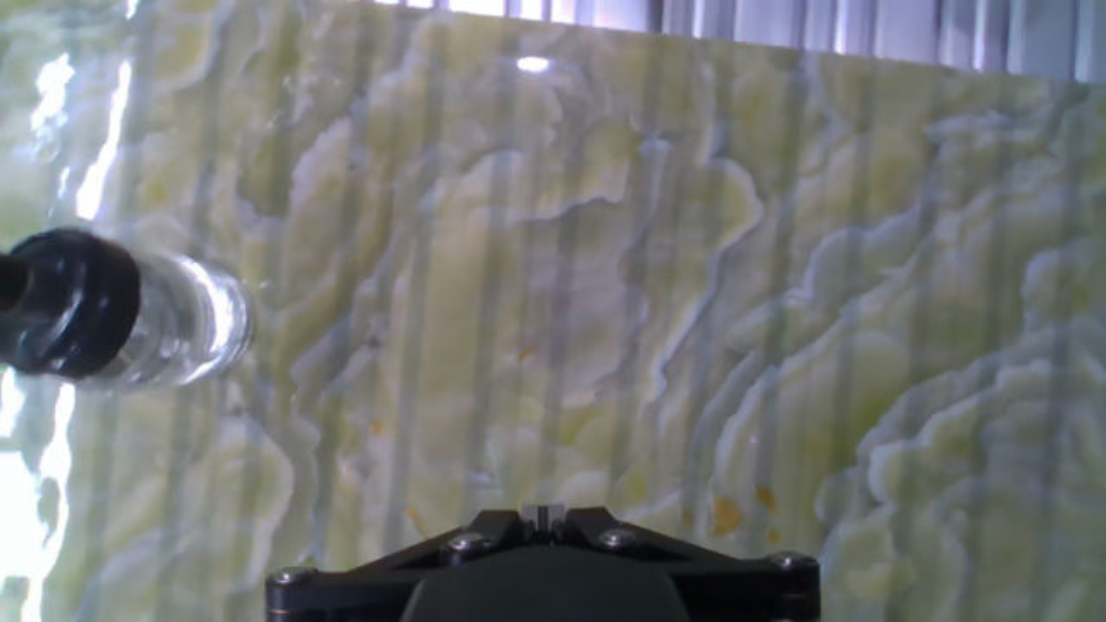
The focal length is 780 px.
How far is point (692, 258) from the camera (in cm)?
43.1
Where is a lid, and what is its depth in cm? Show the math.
Pixel: (71, 284)
Edge pixels: (69, 230), (69, 377)
Span in pixels = 377 - 230 = 147 px
Real span ≈ 5.9 cm
Depth = focal length × real span / span in pixels = 780 × 5.9 / 147 = 31.3 cm
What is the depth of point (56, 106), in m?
0.424
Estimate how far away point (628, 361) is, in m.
0.429
